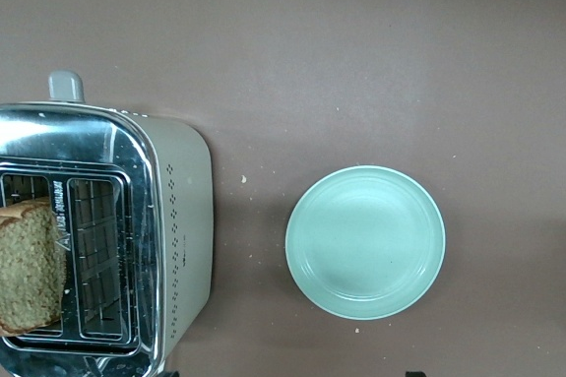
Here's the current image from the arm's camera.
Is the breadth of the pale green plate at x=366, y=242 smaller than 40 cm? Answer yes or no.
Yes
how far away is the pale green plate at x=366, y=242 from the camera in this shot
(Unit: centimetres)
Around 49.2 cm
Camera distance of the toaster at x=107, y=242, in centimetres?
Around 35.1 cm
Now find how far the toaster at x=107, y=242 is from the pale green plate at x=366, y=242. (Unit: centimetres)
Around 29.4 cm
